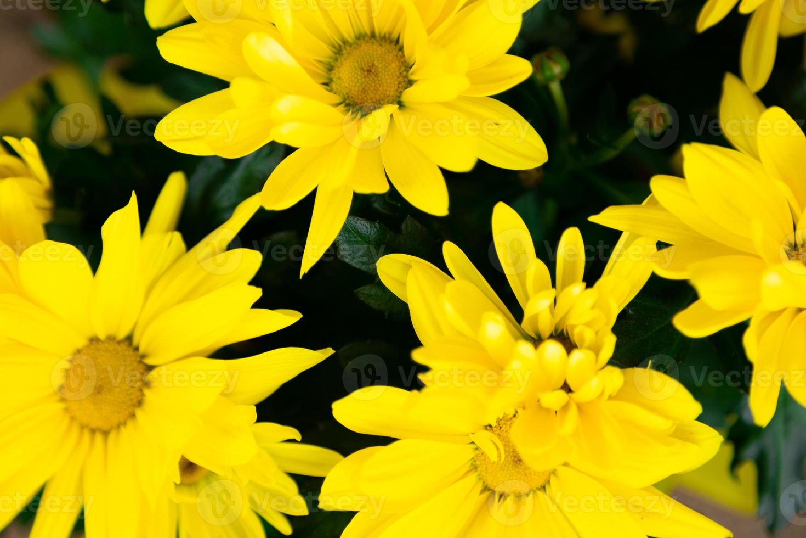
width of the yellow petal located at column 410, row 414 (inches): 0.3
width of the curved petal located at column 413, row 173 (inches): 0.3
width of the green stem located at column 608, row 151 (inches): 0.1
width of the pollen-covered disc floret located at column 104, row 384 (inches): 0.6
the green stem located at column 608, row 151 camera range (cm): 19.5
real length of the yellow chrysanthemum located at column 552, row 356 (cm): 5.8
